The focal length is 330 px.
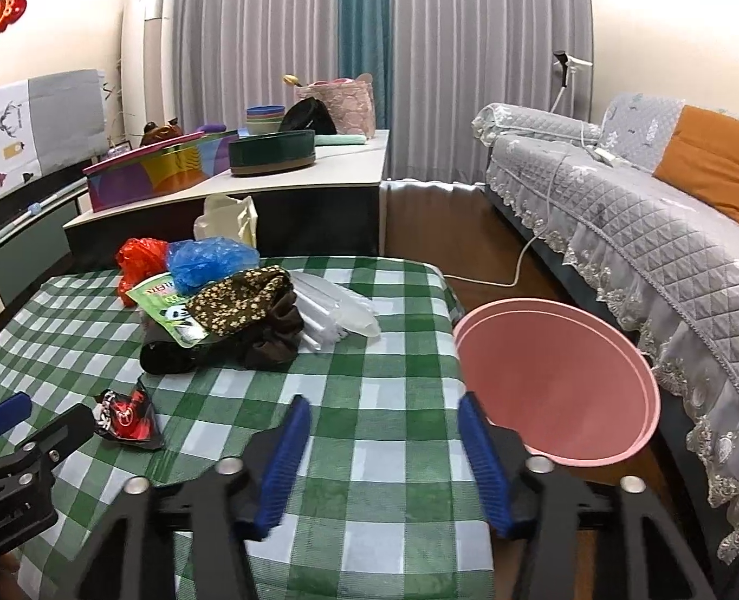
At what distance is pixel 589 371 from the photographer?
1.209 ft

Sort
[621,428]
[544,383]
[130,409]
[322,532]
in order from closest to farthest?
[322,532] → [130,409] → [621,428] → [544,383]

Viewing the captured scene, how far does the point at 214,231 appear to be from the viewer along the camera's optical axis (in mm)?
382

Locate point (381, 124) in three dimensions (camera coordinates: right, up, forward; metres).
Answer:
(0.068, 1.123, 1.920)

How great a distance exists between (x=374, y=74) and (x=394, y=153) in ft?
1.838

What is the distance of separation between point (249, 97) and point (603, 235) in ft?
7.103

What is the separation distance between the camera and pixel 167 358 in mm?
247

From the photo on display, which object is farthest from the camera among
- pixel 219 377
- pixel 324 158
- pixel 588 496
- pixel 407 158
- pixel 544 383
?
pixel 407 158

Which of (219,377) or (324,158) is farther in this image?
(324,158)

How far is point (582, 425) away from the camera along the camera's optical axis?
0.372m

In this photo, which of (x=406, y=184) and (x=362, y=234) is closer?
(x=362, y=234)

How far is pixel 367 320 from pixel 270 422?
11.6 centimetres

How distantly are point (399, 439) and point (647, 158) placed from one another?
65.13 inches

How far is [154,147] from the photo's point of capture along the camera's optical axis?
14.90 inches

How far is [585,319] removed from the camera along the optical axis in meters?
0.370

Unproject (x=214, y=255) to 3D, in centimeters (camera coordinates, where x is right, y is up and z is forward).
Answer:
(-14.2, 4.2, 28.1)

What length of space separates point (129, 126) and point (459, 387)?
2.315 meters

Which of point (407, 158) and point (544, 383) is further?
point (407, 158)

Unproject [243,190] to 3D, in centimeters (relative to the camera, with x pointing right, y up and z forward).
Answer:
(-16.2, 14.2, 39.0)

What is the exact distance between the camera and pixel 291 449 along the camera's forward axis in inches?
3.49

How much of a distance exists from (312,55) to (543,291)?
1.936m

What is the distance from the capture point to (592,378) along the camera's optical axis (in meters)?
0.363

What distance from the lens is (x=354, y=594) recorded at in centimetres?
11.7
